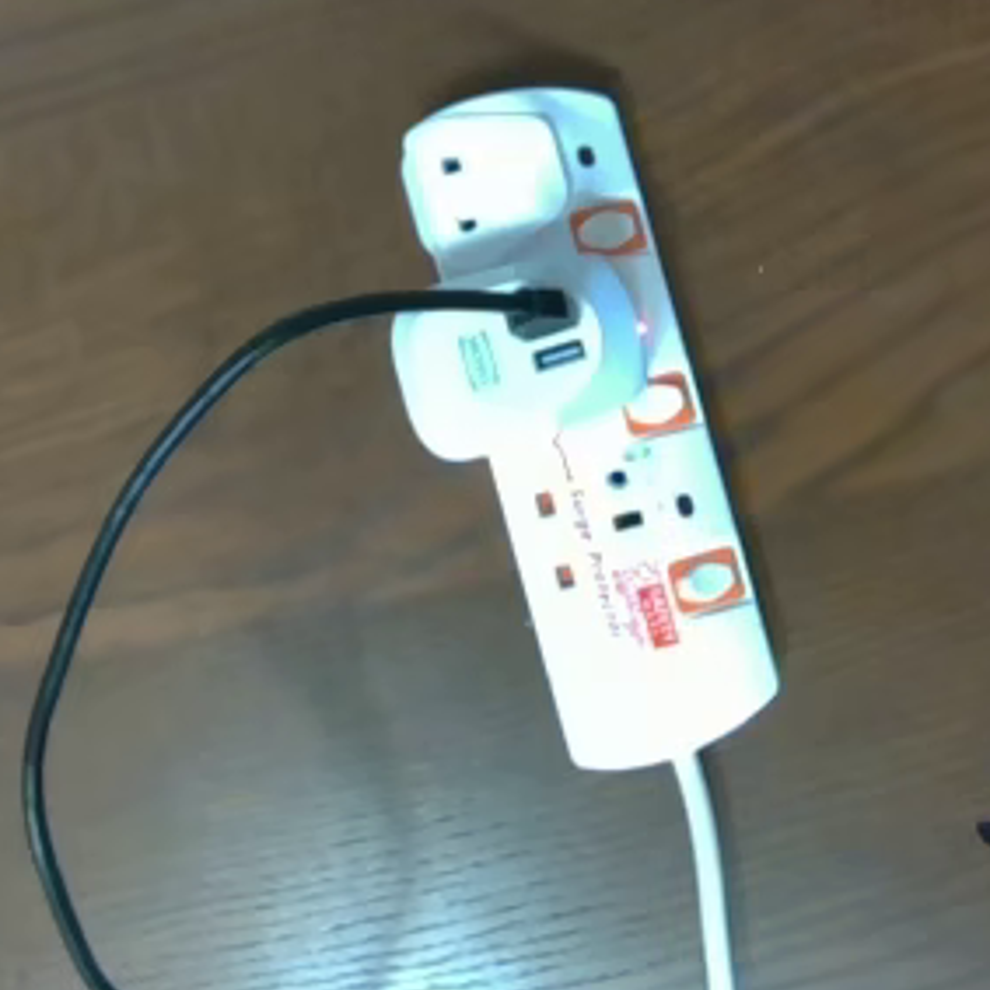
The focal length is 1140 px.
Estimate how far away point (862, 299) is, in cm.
35.2
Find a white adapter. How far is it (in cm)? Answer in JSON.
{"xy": [557, 400], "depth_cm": 30.9}
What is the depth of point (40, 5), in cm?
40.2
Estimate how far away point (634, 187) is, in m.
0.342
